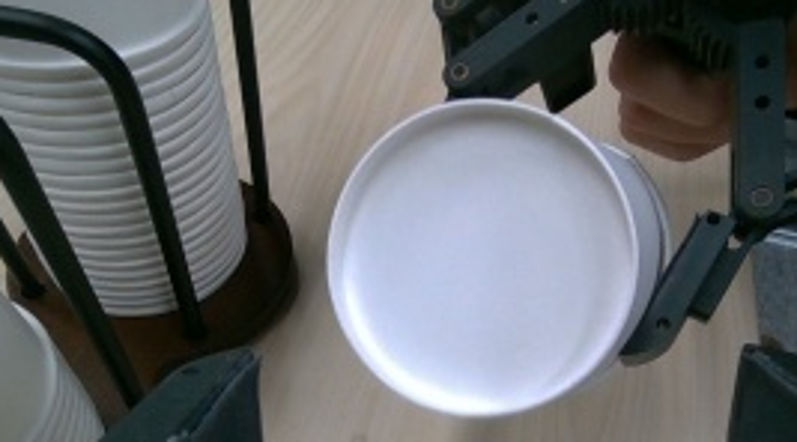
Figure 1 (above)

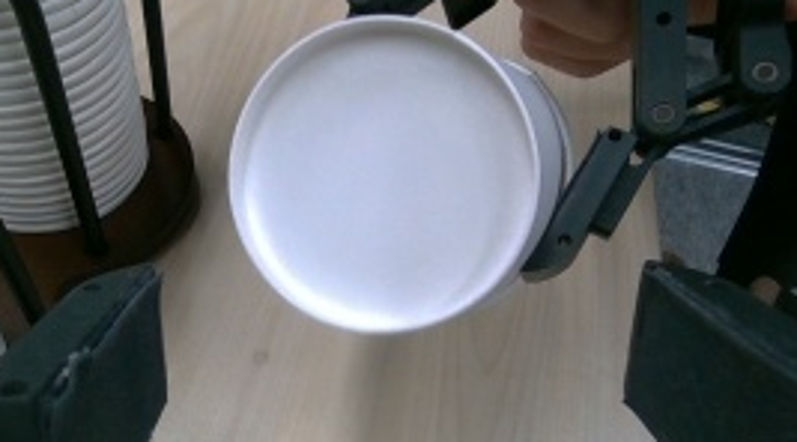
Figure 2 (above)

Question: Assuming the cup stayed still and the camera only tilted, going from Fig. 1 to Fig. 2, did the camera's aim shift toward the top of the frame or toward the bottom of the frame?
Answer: Toward the bottom of the frame.

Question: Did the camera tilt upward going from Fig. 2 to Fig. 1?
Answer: Yes.

